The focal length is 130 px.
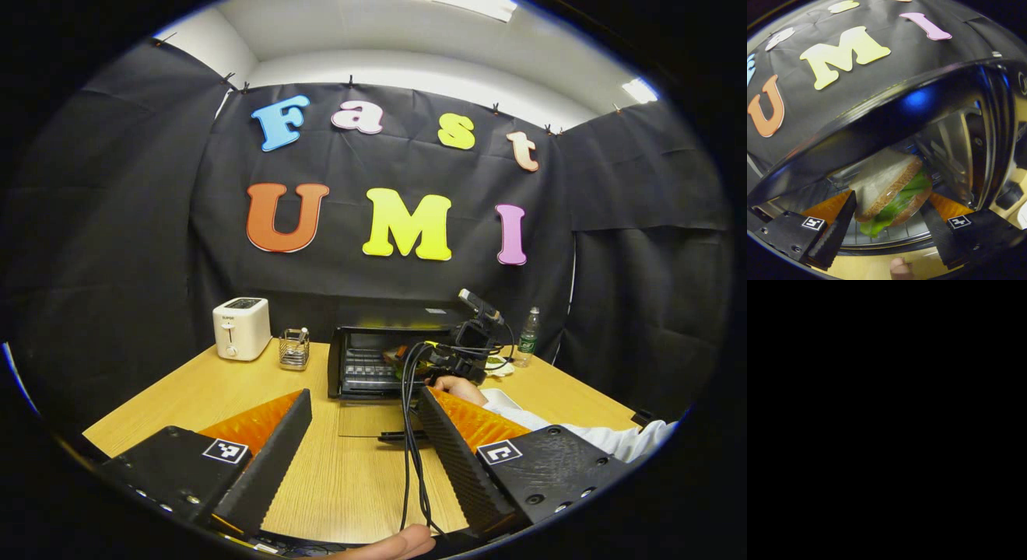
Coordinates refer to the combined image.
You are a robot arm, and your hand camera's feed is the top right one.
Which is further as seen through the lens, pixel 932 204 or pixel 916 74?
pixel 916 74

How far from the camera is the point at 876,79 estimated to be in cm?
44.5

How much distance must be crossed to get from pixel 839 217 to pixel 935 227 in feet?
0.265

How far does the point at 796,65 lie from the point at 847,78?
0.305m

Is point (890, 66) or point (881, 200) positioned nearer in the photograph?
point (881, 200)

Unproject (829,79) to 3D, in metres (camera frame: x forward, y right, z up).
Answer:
(0.427, -0.238, 0.290)

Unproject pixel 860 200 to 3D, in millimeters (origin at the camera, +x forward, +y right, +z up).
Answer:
(123, -29, -78)

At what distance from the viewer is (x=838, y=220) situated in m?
0.076

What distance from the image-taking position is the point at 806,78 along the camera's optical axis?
406mm

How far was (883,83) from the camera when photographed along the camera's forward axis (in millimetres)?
452

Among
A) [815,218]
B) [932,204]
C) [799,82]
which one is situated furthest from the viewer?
[799,82]

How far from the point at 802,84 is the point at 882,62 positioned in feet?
1.203

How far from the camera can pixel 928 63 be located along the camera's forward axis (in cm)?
42.2

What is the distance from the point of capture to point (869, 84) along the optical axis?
1.478 feet

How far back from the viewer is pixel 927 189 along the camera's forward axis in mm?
110

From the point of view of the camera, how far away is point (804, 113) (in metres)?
0.455

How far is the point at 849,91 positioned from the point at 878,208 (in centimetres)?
48.0

